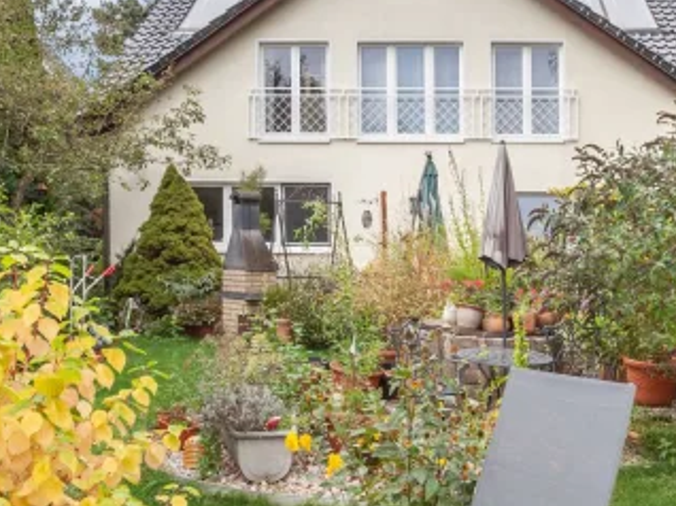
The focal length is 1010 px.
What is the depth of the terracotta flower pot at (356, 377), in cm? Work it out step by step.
Endpoints: (328, 364), (383, 377)
True size ≈ 40.3 cm
Size in the image = √((383 - 328)² + (377 - 364)²) = 57 px
Distance = focal length × true size / size in the image = 1010 × 40.3 / 57 = 714.1 cm
